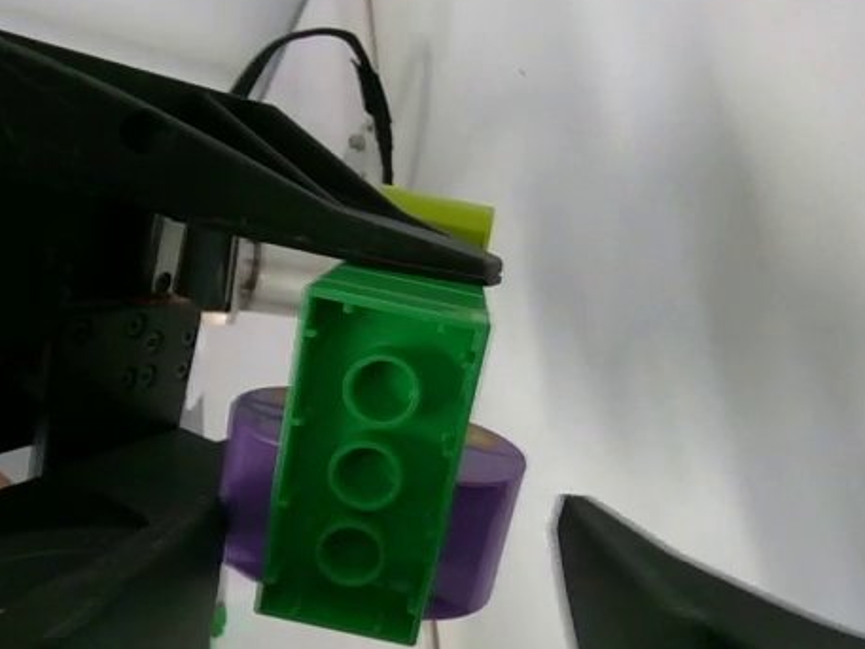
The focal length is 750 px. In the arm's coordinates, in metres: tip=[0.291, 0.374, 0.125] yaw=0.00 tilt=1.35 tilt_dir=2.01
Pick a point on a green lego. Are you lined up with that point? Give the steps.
Green lego: at (388, 358)
Where the gripper would land, going straight down: (391, 512)
Gap right in the picture ≈ 0.028 m
Gap up in the picture ≈ 0.023 m
Picture right, in the arm's axes = (cos(yaw), sin(yaw)) = (cos(0.00), sin(0.00)) = (1.000, 0.000)
Picture up, in the arm's axes = (-sin(yaw), cos(yaw)) = (0.000, 1.000)
Move = gap right × picture right + gap up × picture up = 0.028 × (1.000, 0.000) + 0.023 × (0.000, 1.000) = (0.028, 0.023) m
Target = tip + move = (0.291, 0.374) + (0.028, 0.023) = (0.319, 0.397) m
Length of the move = √(0.028² + 0.023²) = 0.036 m
Lined up (within 0.02 m)? 0.036 ≥ 0.02, so no
